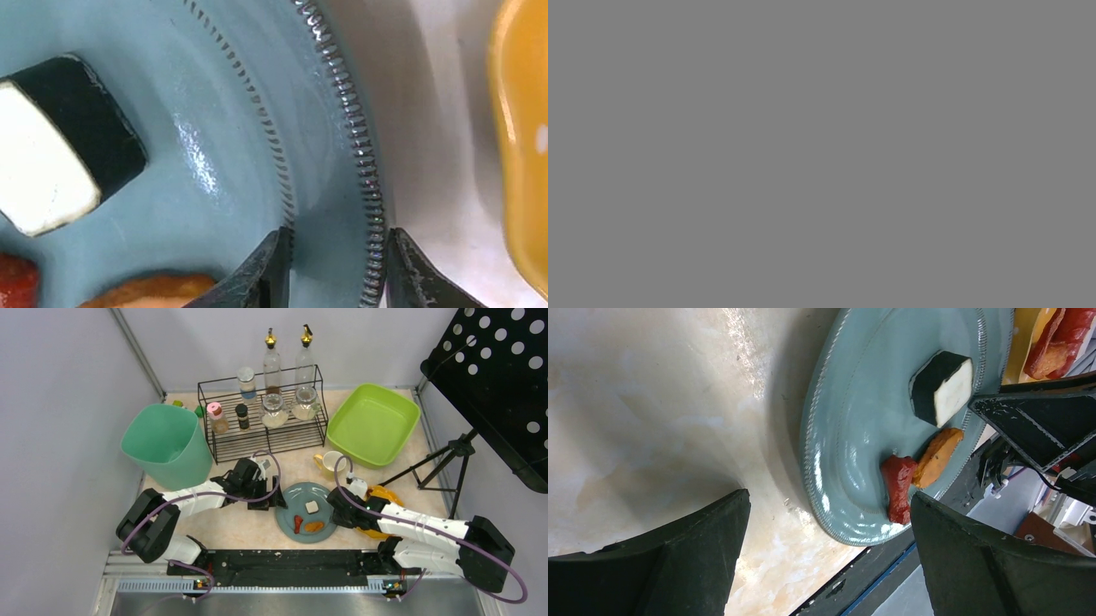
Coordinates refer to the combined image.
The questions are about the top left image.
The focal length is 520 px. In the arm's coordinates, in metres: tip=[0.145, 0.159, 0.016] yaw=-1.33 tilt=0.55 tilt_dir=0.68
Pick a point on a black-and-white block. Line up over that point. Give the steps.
Black-and-white block: pixel (44, 154)
Spot straight below the gripper: (339, 238)
Offset right in the picture: about -0.072 m
Offset up in the picture: about 0.027 m
Picture right, in the arm's axes = (cos(yaw), sin(yaw)) = (cos(-1.33), sin(-1.33)) = (0.238, -0.971)
Picture up, in the arm's axes = (-sin(yaw), cos(yaw)) = (0.971, 0.238)
Move = offset right * picture right + offset up * picture up = -0.072 * (0.238, -0.971) + 0.027 * (0.971, 0.238) = (0.009, 0.076) m
Goal = tip + move = (0.145, 0.159) + (0.009, 0.076) = (0.154, 0.235) m
Distance to move = sqrt(0.009^2 + 0.076^2) = 0.077 m
Lined up to begin with (within 0.02 m)? 0.077 >= 0.02, so no
